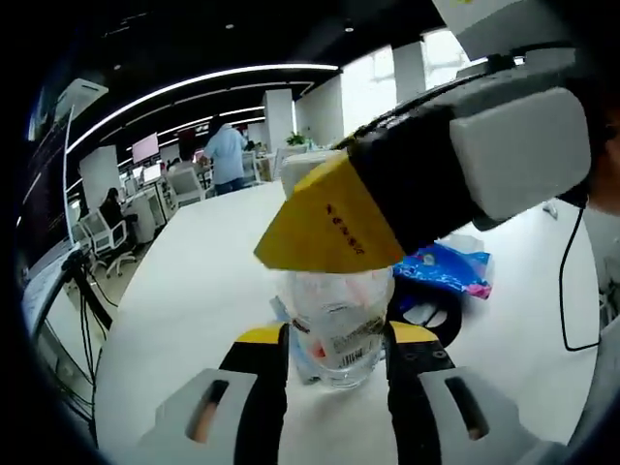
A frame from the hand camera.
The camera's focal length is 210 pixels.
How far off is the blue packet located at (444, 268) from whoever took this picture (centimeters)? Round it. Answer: around 23cm
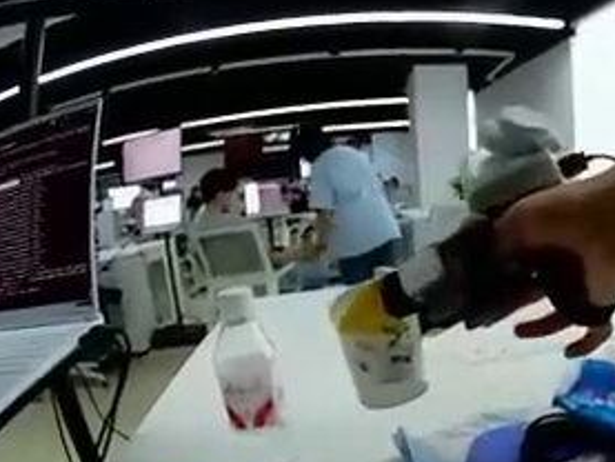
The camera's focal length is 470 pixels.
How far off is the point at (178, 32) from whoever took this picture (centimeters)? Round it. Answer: around 423cm
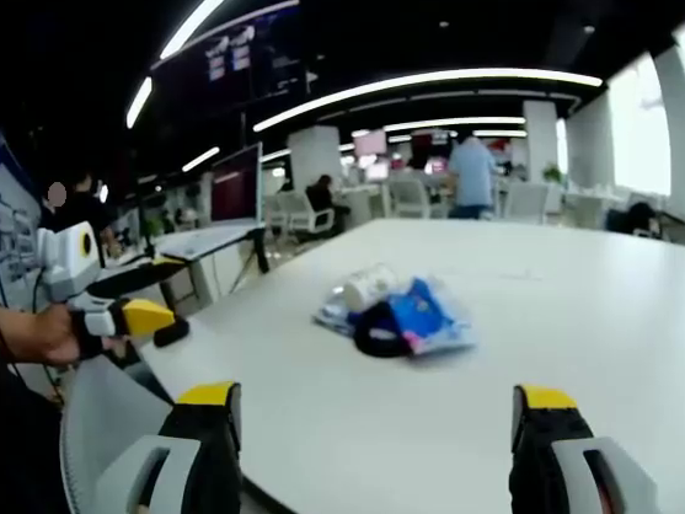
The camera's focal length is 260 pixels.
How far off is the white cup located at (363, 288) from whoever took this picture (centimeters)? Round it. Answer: around 41cm
